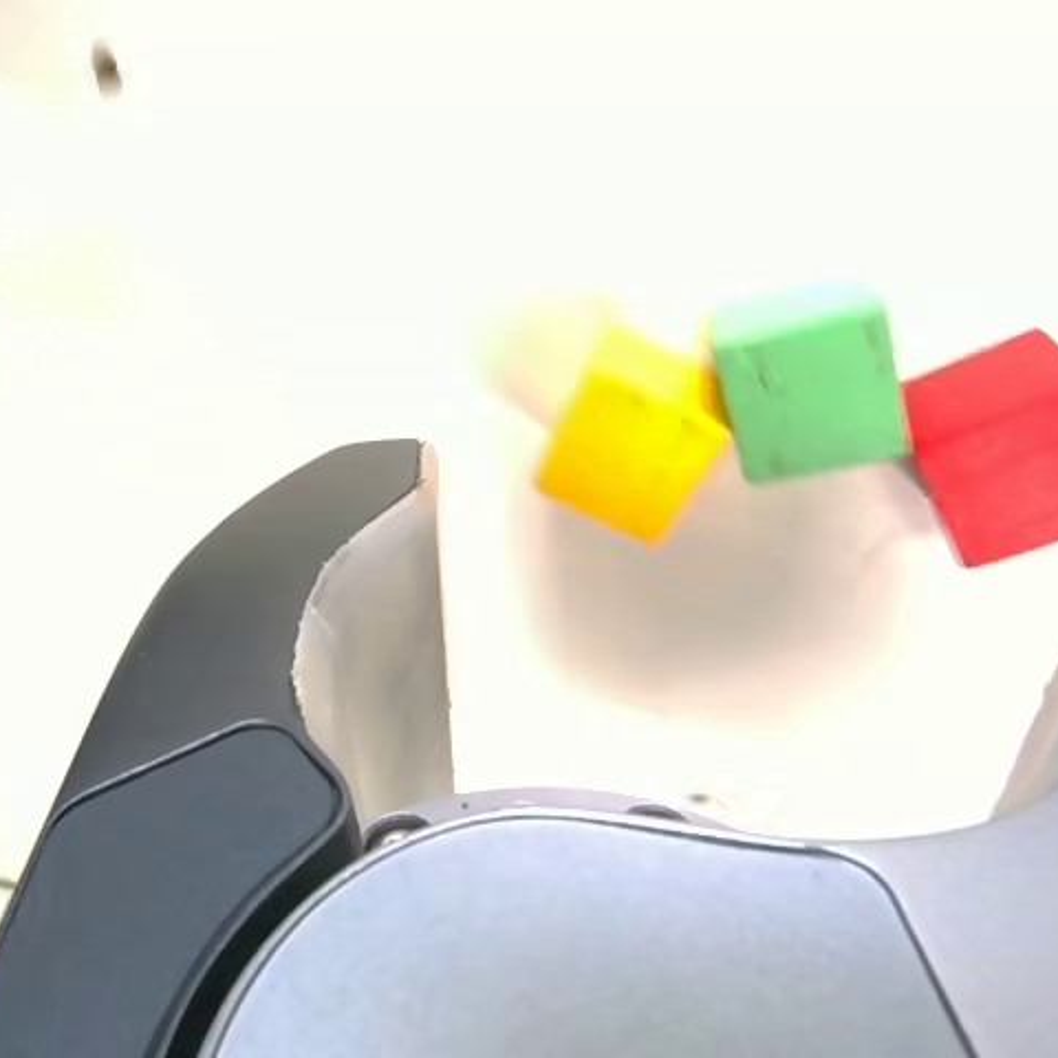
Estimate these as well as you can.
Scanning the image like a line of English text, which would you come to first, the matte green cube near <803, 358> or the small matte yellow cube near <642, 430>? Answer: The small matte yellow cube
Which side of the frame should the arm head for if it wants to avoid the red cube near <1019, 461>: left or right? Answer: Left
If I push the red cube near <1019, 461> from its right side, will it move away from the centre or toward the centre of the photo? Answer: Toward the centre
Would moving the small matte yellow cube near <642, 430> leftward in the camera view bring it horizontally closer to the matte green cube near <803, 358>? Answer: No
